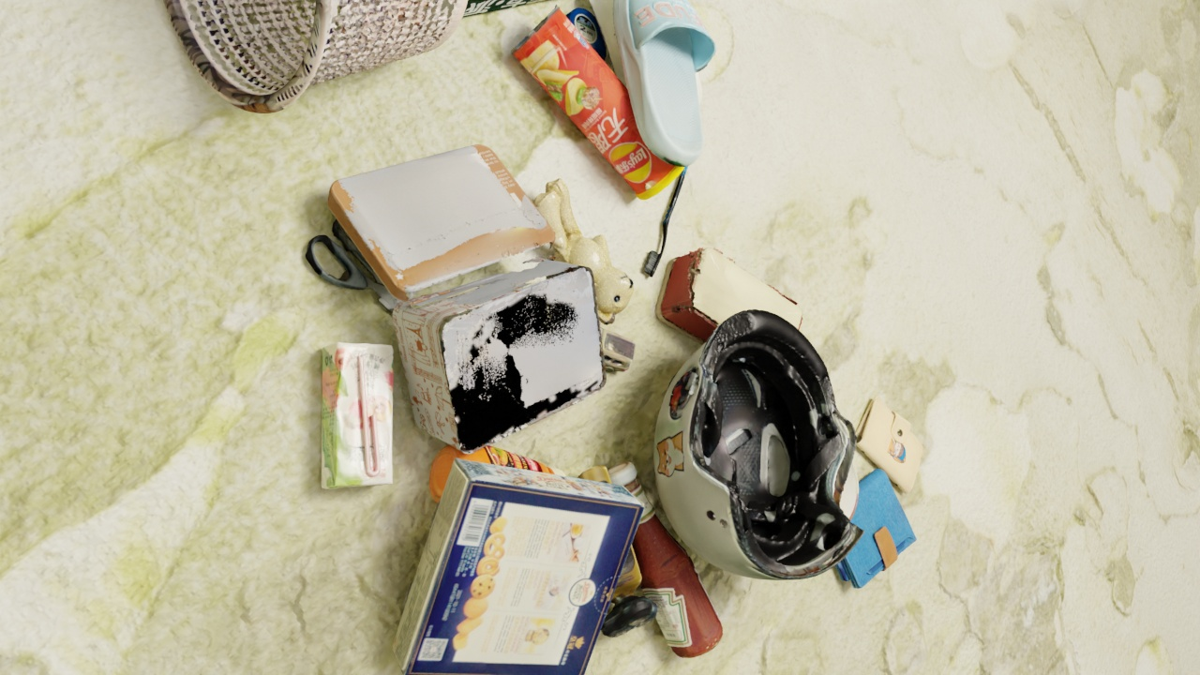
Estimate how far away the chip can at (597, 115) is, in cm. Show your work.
Opposite edges: (534, 29), (669, 183)
True size across the line of sight ~ 22.3 cm
Size in the image = sqrt((669 - 534)**2 + (183 - 29)**2) = 205 px
Focal length ~ 860 px
Distance = focal length * true size / size in the image = 860 * 22.3 / 205 = 93.6 cm
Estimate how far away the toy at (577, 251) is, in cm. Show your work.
Opposite edges: (541, 193), (623, 310)
True size across the line of sight ~ 14.7 cm
Size in the image = sqrt((623 - 541)**2 + (310 - 193)**2) = 143 px
Distance = focal length * true size / size in the image = 860 * 14.7 / 143 = 88.4 cm
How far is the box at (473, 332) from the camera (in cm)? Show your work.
Opposite edges: (420, 158), (527, 426)
True size across the line of sight ~ 26.1 cm
Size in the image = sqrt((527 - 420)**2 + (426 - 158)**2) = 289 px
Distance = focal length * true size / size in the image = 860 * 26.1 / 289 = 77.7 cm
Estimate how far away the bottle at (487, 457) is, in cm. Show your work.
Opposite edges: (430, 497), (550, 467)
True size across the line of sight ~ 11.5 cm
Size in the image = sqrt((550 - 430)**2 + (497 - 467)**2) = 124 px
Distance = focal length * true size / size in the image = 860 * 11.5 / 124 = 79.8 cm
